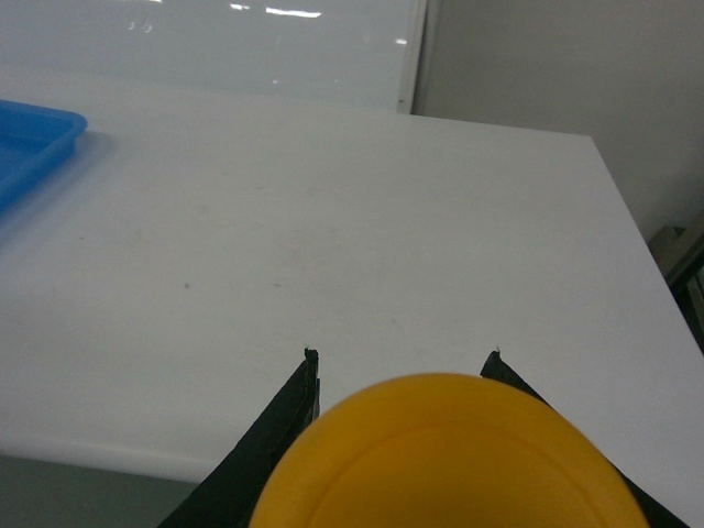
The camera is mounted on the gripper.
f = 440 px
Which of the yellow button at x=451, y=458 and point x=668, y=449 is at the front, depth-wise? yellow button at x=451, y=458
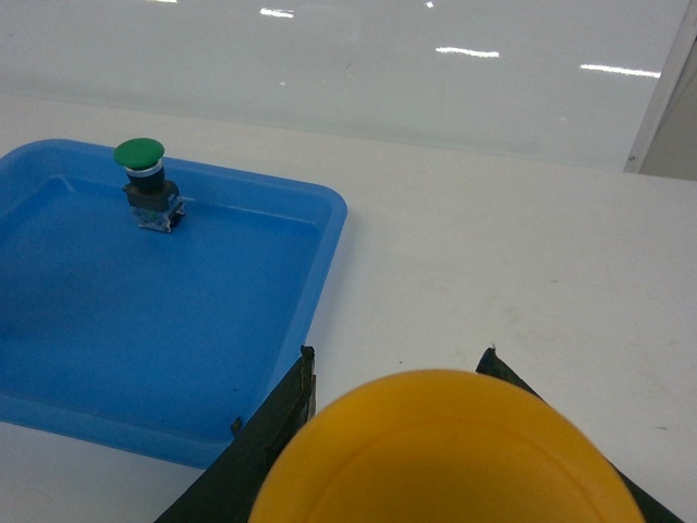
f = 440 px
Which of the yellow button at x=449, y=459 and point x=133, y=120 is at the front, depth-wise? yellow button at x=449, y=459
